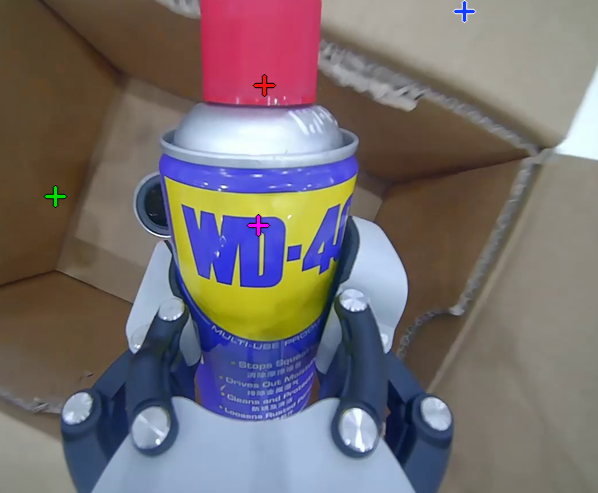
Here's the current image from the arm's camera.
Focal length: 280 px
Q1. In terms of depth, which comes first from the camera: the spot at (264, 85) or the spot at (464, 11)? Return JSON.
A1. {"estimate": "spot at (264, 85)"}

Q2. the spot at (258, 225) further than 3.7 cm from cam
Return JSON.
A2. {"estimate": true}

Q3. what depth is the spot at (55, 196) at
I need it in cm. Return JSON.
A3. {"estimate_cm": 21.6}

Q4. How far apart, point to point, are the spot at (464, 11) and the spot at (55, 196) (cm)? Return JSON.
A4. {"estimate_cm": 31.3}

